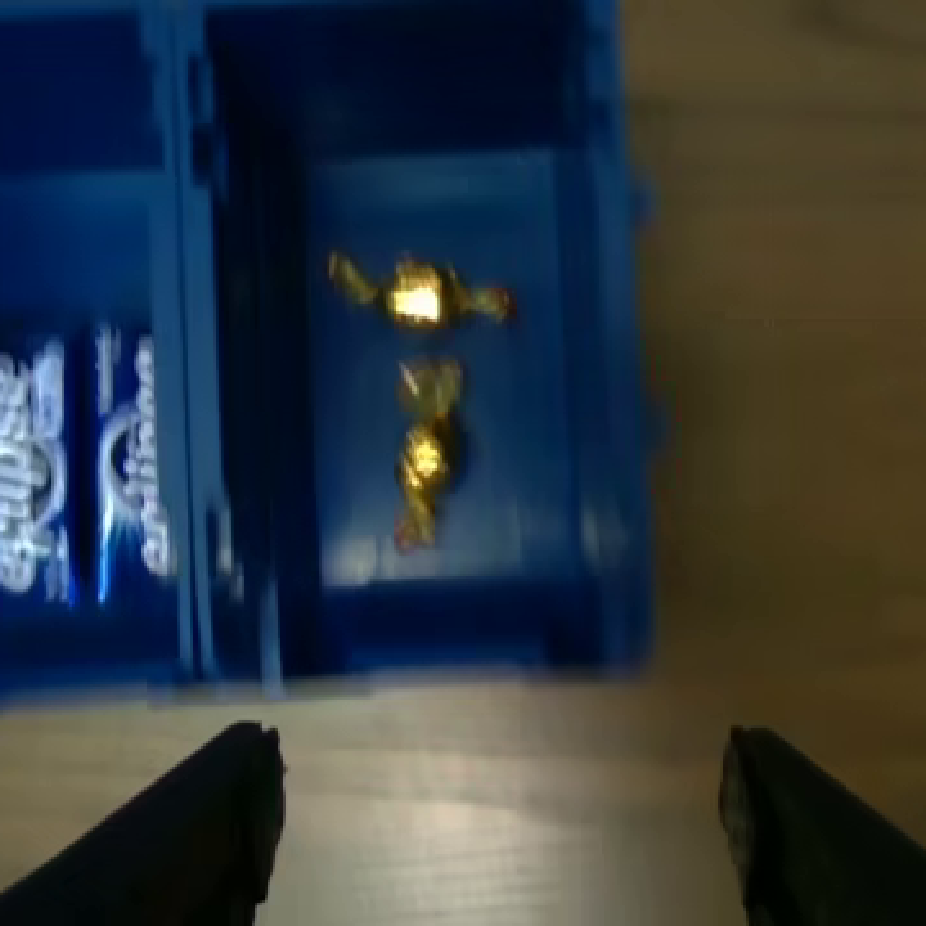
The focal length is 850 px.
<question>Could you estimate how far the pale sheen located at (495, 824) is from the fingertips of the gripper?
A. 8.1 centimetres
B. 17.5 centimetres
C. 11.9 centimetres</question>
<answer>B</answer>
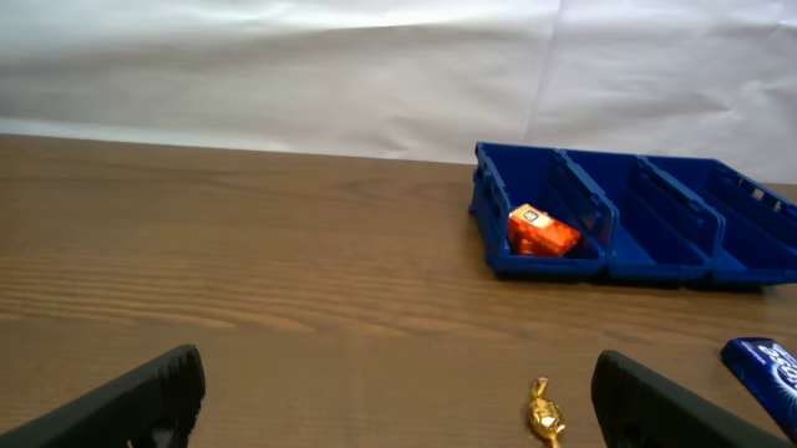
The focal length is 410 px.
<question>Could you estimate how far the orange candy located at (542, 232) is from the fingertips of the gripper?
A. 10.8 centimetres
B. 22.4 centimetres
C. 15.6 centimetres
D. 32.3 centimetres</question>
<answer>D</answer>
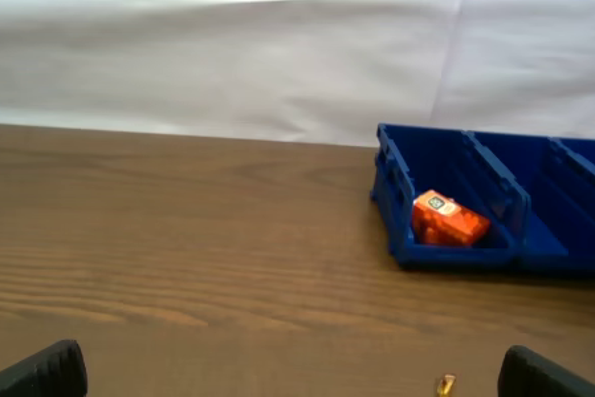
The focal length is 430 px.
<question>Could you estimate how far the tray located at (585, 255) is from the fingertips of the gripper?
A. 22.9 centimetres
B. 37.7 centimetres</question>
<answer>B</answer>
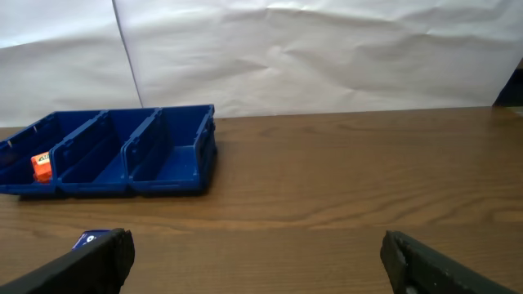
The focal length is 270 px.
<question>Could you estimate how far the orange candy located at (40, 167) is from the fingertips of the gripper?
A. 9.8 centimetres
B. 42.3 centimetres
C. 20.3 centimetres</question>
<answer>B</answer>
